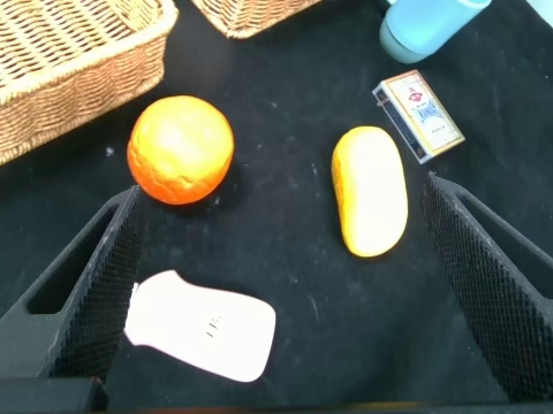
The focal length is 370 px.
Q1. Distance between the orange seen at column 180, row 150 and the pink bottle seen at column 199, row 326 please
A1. 112 mm

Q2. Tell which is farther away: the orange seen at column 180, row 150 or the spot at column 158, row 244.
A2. the spot at column 158, row 244

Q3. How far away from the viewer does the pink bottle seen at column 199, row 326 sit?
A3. 232 mm

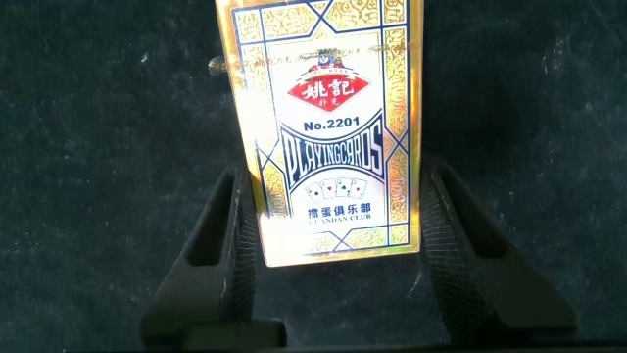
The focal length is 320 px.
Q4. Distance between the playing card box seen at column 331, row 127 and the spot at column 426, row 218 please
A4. 46 mm

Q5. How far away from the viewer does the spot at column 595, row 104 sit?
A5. 122 mm

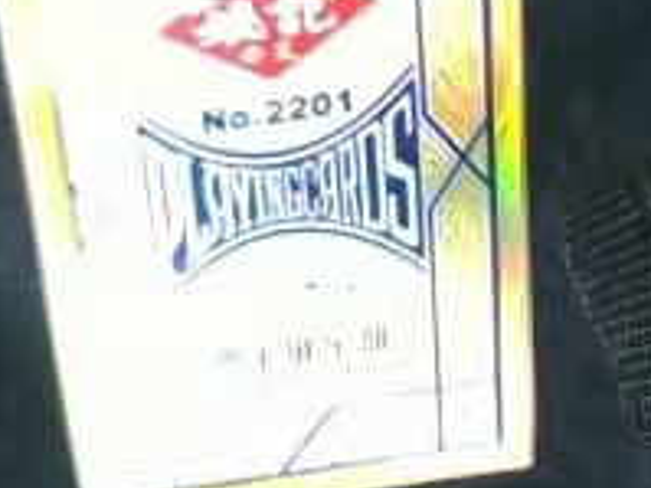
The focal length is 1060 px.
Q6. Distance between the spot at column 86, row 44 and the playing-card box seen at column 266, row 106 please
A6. 23 mm

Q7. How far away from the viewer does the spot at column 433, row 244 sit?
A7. 139 mm

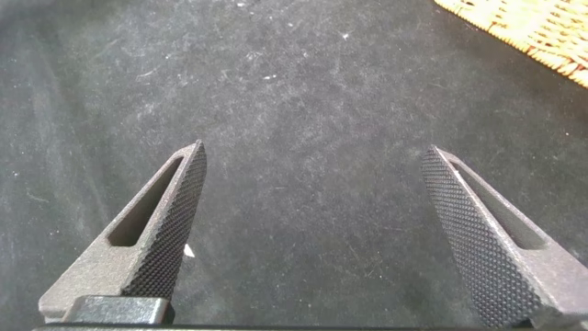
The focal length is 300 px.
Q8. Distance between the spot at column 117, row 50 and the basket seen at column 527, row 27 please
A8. 361 mm

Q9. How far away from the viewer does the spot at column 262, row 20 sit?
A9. 282 mm

